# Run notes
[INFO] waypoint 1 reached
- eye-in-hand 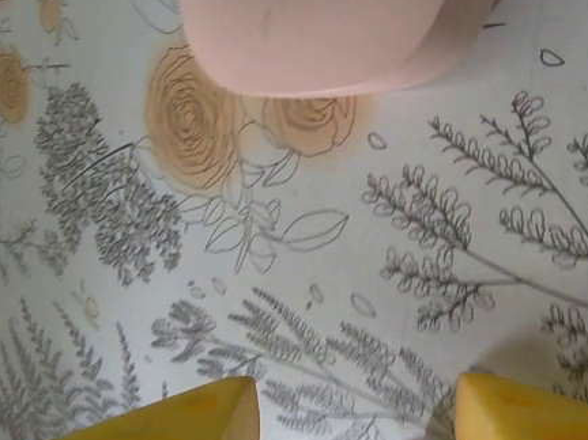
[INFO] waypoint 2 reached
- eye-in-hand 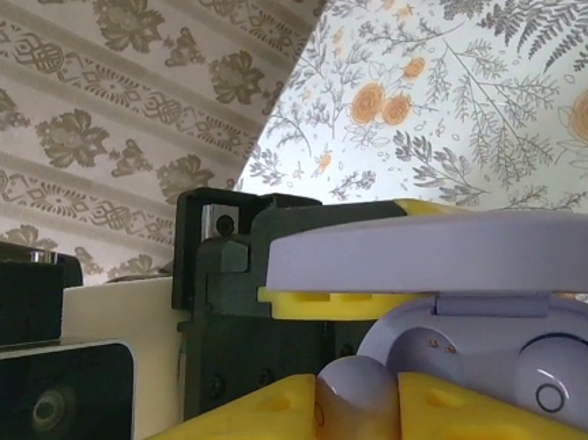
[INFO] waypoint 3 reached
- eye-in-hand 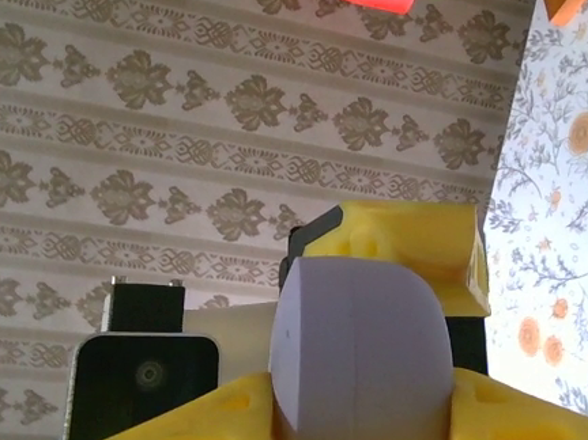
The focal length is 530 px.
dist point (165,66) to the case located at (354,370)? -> 24 inches
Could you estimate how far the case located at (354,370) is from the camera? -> 3 inches
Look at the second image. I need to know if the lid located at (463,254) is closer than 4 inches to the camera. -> yes
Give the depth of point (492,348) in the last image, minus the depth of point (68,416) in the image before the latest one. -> 18 inches
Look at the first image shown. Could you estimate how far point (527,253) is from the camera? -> 4 inches
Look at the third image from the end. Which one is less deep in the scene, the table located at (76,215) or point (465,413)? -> point (465,413)
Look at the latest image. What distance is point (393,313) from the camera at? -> 3 inches
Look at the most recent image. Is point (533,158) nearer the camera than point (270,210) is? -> yes
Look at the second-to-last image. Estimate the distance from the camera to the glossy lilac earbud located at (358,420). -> 3 inches
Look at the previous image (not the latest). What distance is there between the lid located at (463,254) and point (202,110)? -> 25 inches
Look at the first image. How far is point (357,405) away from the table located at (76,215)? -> 5 inches
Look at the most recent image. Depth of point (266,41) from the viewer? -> 25 inches
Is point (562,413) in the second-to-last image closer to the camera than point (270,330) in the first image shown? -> yes
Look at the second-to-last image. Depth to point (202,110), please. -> 26 inches
